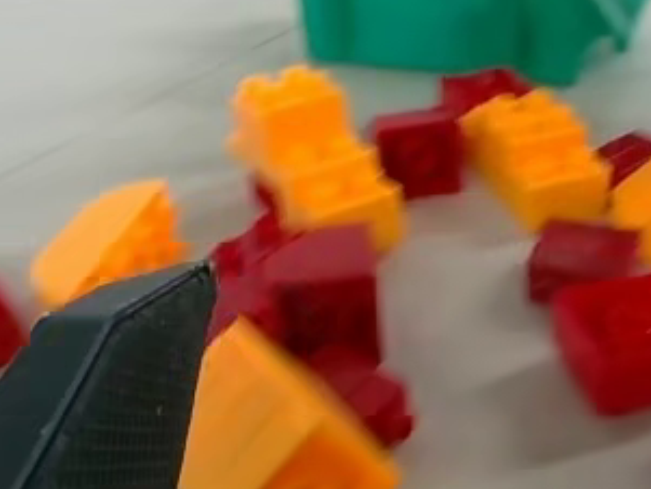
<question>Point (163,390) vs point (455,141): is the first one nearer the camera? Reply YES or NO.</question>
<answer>YES</answer>
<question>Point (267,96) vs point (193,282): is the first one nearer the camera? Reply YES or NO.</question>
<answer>NO</answer>
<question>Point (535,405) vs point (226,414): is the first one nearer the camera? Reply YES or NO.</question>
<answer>NO</answer>
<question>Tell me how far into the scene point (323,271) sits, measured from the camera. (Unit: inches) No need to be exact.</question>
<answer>9 inches</answer>
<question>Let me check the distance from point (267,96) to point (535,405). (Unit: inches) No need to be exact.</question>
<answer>6 inches</answer>
